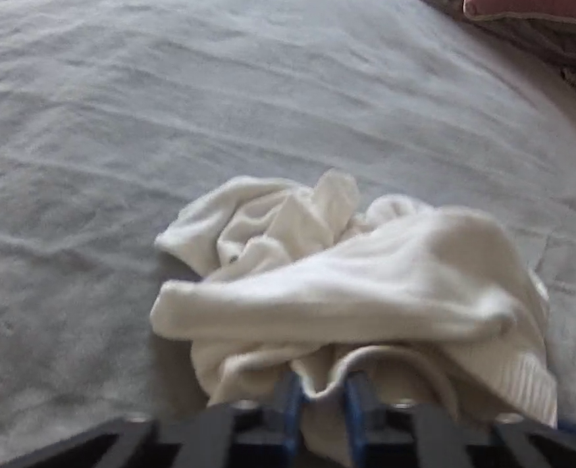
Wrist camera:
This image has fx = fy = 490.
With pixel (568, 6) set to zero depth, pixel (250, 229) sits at -41.7cm.
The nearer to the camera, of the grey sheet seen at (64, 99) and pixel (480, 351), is pixel (480, 351).
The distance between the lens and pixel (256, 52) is 41.3cm.
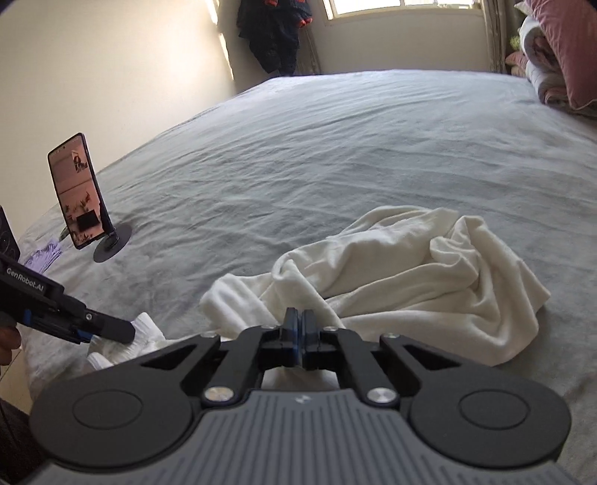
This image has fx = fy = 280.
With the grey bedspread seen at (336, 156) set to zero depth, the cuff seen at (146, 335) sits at -21.8cm.
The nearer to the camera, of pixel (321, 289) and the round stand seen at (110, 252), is pixel (321, 289).
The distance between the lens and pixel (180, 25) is 146.0cm.
